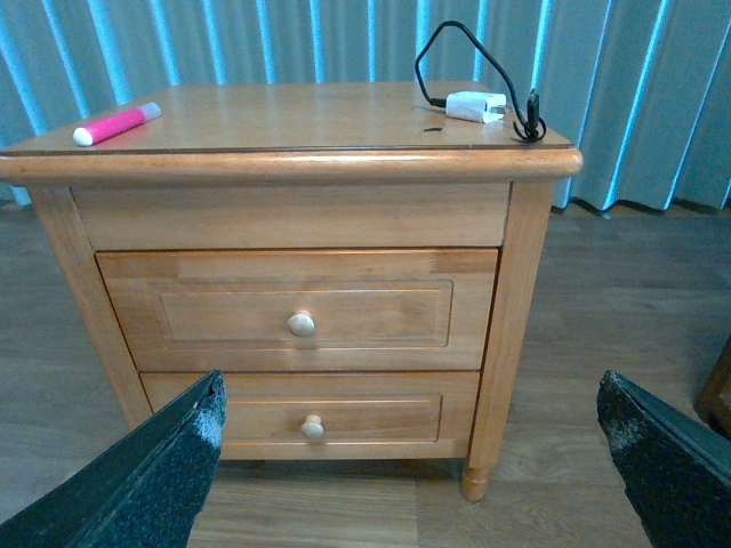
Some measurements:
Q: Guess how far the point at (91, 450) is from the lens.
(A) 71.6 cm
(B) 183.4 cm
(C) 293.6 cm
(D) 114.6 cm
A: (A)
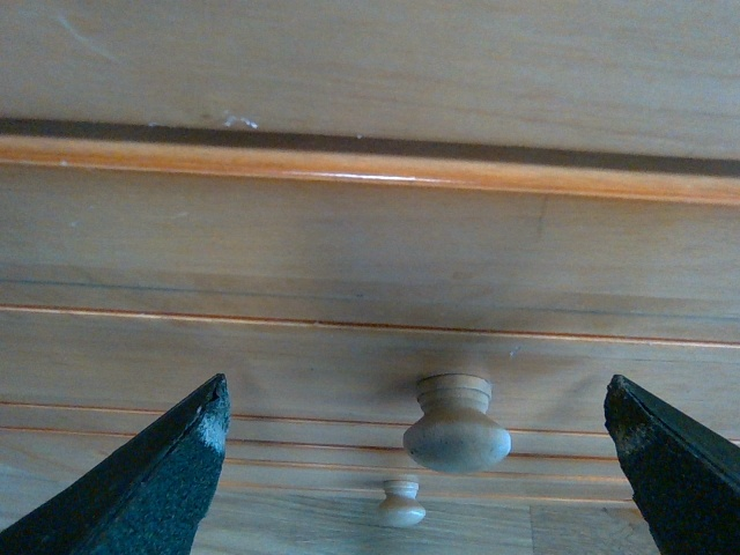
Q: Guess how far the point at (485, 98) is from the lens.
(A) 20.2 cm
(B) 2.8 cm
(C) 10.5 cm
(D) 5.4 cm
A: (D)
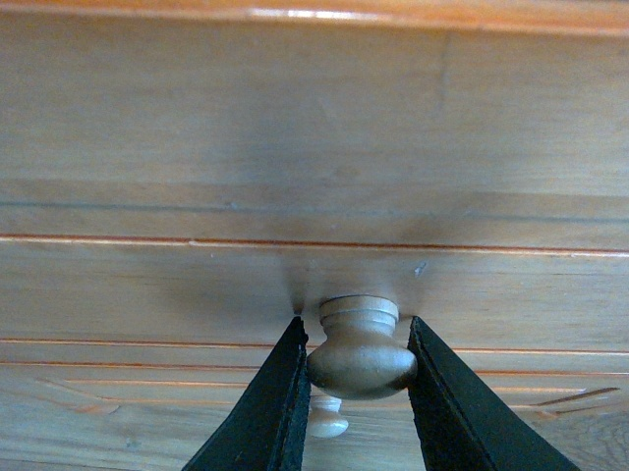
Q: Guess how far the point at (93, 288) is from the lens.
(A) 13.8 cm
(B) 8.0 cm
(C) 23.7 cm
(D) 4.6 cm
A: (B)
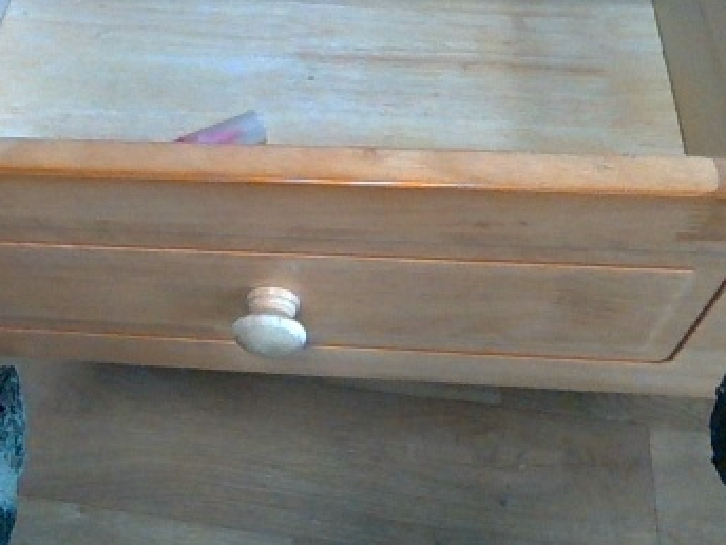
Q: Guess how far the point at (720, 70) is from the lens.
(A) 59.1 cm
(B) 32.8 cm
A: (B)
